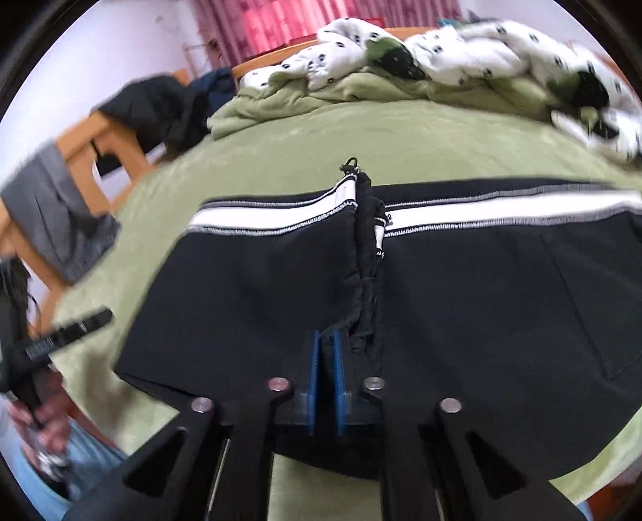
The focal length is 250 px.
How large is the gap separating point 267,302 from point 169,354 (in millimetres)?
98

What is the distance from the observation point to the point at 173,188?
0.544 metres

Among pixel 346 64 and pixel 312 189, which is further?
pixel 346 64

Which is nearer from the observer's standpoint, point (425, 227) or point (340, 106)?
point (425, 227)

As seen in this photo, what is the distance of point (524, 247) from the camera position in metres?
0.165

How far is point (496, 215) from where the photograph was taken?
194 mm

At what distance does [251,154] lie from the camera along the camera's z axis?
0.501 m

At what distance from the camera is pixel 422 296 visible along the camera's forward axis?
16.8 cm

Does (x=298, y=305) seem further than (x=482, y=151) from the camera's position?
No

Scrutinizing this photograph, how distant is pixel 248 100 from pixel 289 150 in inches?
17.56

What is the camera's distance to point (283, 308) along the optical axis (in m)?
0.179

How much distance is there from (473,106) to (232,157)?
2.112 feet

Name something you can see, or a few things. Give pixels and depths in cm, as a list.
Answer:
- pants [256, 289]: 19.5 cm

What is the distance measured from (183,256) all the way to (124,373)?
14.4 centimetres

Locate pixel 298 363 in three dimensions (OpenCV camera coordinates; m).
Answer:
(-0.010, 0.035, 0.092)

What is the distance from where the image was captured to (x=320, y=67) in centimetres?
54.7

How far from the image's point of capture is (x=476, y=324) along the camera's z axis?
144 mm

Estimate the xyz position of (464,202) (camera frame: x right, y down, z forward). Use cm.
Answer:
(14.0, -7.1, 21.3)
